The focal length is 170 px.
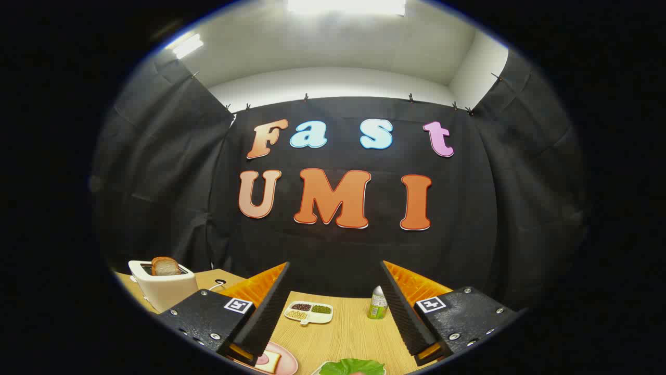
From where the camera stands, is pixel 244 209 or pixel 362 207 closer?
pixel 362 207

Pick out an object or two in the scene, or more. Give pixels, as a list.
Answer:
- ruffled green lettuce leaf (352, 366)

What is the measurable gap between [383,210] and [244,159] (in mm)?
959

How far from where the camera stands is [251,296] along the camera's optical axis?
0.081 meters

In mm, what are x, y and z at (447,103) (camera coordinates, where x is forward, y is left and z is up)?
(1216, -1097, 1046)

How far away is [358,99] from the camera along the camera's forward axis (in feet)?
3.381

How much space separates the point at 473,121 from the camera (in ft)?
2.770

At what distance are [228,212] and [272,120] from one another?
803mm

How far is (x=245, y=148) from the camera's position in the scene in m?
1.048

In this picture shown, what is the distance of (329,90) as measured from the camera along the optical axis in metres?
1.250

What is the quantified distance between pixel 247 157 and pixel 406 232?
3.558 feet

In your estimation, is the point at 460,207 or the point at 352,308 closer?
the point at 352,308

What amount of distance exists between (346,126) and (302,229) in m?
0.730

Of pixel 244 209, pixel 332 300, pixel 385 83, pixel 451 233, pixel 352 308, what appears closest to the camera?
pixel 352 308

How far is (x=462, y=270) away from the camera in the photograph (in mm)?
619

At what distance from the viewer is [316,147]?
3.115ft

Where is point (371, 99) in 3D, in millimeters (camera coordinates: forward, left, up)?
(1015, -236, 761)

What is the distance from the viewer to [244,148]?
1047 millimetres
